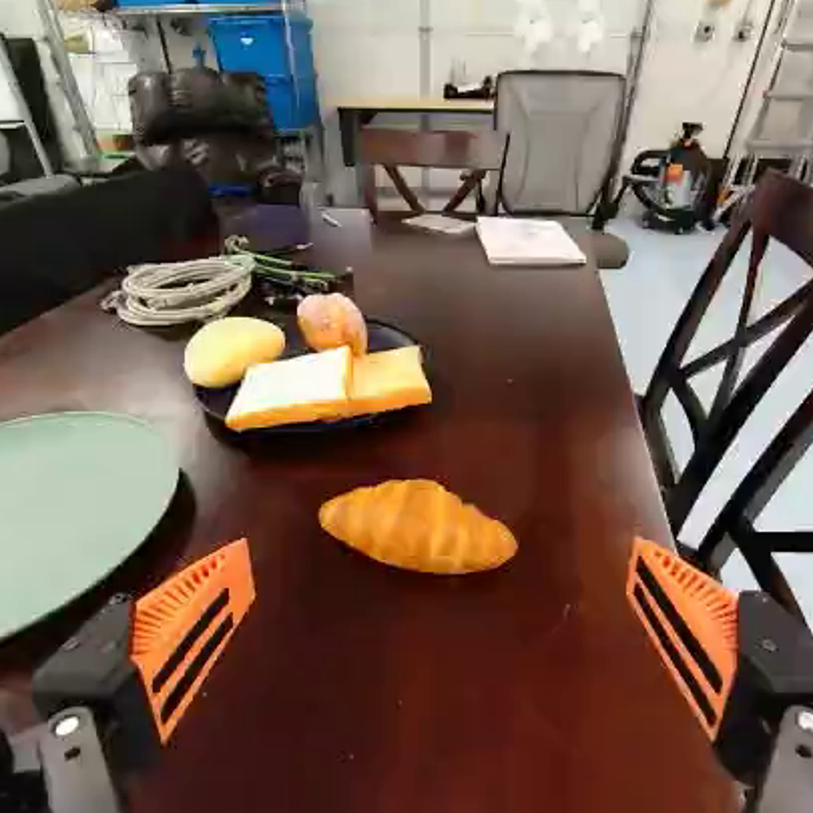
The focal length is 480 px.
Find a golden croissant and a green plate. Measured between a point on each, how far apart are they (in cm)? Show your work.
Golden croissant: at (414, 526), depth ~ 32.0 cm
Green plate: at (5, 518), depth ~ 34.7 cm
Offset in the image plane ~ 30.5 cm
Depth offset = 34.7 - 32.0 = 2.7 cm
Total distance = sqrt(offset in the image plane**2 + depth offset**2) = sqrt(30.5**2 + 2.7**2) = 30.6 cm
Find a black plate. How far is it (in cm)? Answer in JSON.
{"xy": [384, 336], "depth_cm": 58.9}
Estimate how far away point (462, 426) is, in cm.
46.6
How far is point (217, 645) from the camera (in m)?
0.155
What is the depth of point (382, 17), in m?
3.116
